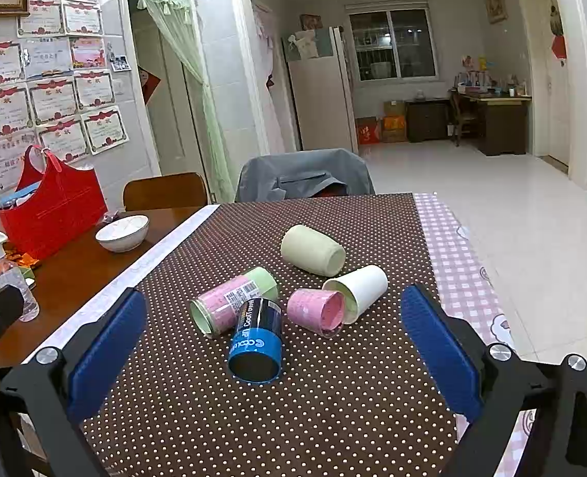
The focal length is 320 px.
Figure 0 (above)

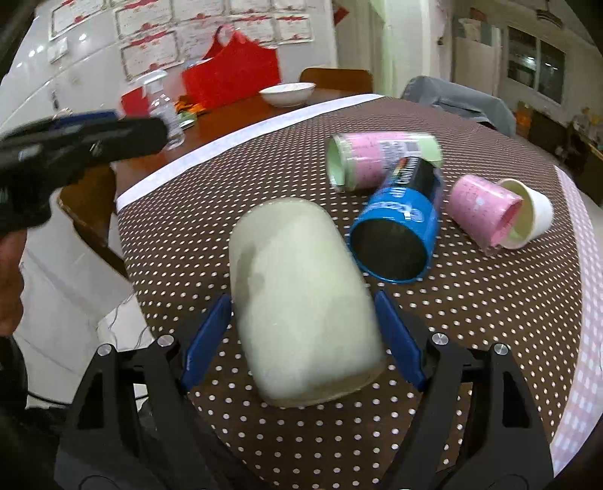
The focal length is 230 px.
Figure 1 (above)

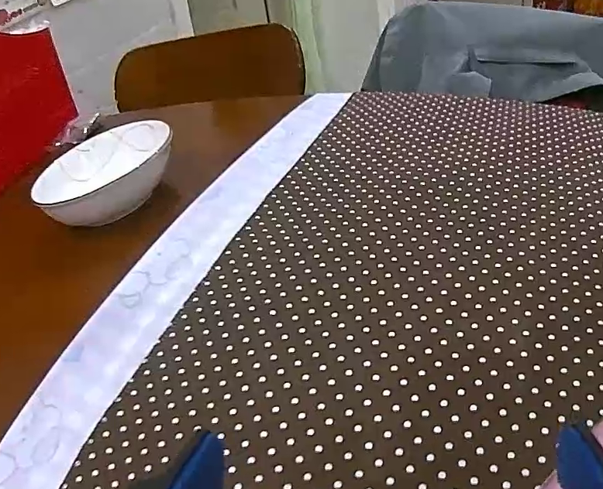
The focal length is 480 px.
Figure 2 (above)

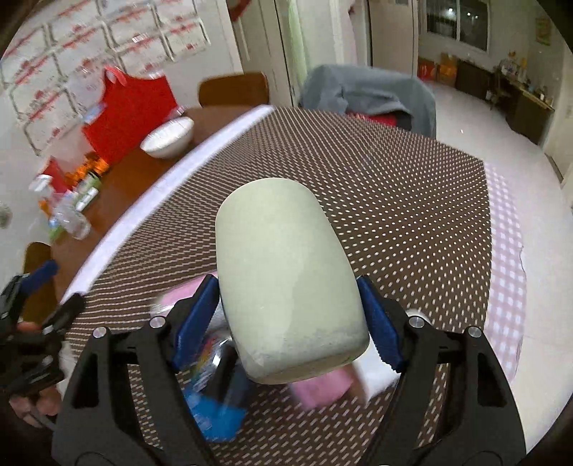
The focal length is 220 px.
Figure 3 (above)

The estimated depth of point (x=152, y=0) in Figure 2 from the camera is 4.0 feet.
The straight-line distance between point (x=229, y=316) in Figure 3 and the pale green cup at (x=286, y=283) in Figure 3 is 0.1 feet.
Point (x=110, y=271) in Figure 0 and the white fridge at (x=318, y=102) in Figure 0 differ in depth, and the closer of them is point (x=110, y=271) in Figure 0.
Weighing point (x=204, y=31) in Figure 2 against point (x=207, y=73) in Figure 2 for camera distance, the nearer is point (x=207, y=73) in Figure 2.
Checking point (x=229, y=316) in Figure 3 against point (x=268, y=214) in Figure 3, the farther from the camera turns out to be point (x=268, y=214) in Figure 3.
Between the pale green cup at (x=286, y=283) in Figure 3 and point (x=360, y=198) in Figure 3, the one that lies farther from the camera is point (x=360, y=198) in Figure 3.
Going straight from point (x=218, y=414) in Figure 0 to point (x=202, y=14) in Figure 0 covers 9.1 feet.
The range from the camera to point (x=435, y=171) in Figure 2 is 1.4 feet.
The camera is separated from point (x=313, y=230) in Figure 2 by 1.3 feet.
